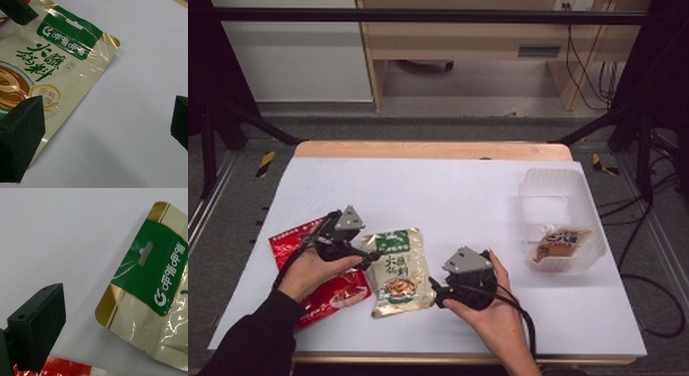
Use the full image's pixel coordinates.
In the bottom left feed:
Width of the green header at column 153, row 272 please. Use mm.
49 mm
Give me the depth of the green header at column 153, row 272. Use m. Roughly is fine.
0.13 m
